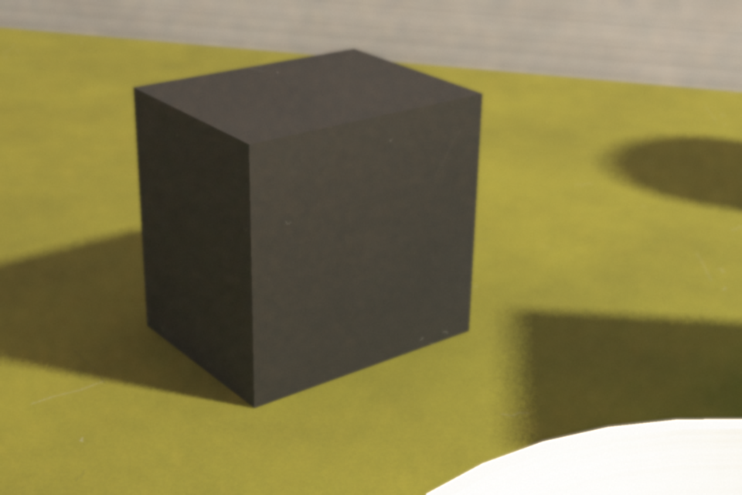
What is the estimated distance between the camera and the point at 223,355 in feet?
0.973

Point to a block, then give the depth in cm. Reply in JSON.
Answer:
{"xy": [306, 216], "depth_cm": 28.1}

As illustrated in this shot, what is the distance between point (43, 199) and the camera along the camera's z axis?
40.9cm

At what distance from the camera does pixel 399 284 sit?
12.07 inches

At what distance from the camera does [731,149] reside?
1.536ft

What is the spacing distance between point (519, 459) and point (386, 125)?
4.09 inches

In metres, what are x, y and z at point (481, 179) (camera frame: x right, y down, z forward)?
(0.038, -0.024, 0.434)

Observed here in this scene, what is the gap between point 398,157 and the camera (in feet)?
0.959

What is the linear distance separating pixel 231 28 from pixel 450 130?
21.02 inches

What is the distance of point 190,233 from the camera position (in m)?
0.296

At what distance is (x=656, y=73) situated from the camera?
0.752 m

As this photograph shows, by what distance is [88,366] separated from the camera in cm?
30.7

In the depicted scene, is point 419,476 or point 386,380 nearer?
point 419,476

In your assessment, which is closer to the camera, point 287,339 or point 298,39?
point 287,339

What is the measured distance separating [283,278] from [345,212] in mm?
21

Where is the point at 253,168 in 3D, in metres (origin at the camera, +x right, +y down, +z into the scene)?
(-0.025, -0.017, 0.268)

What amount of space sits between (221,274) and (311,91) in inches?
1.96
